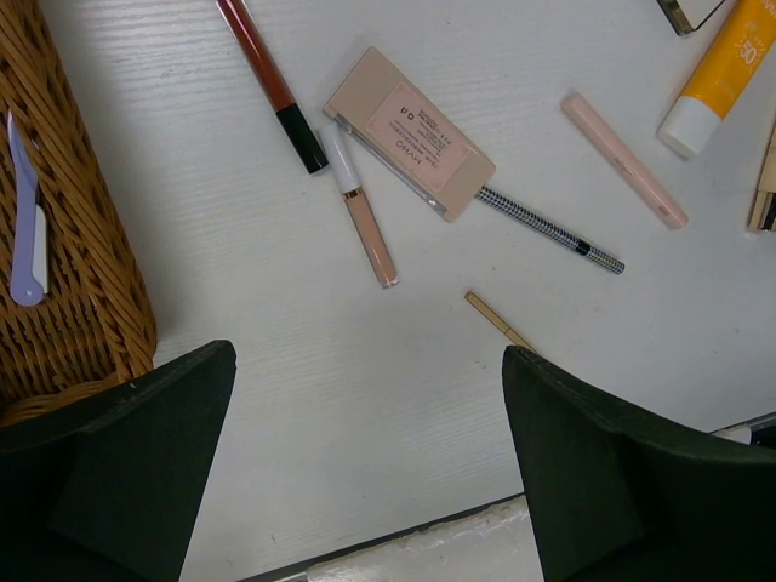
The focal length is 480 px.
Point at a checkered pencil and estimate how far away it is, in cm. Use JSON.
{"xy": [546, 228], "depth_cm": 31.6}
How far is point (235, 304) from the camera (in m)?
0.29
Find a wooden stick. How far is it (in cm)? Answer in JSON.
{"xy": [497, 318], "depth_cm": 33.0}
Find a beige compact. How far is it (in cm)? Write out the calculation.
Position in the image: (410, 147)
Opposite edges: (346, 77), (477, 193)
Apparent size = sqrt((477 - 346)**2 + (193 - 77)**2) = 175 px
True size ~ 10.3 cm
Distance from the camera = focal length * true size / apparent size = 480 * 10.3 / 175 = 28.3 cm
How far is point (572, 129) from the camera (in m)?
0.31
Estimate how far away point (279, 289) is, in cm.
29.4
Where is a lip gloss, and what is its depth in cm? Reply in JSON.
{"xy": [363, 212], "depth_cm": 28.4}
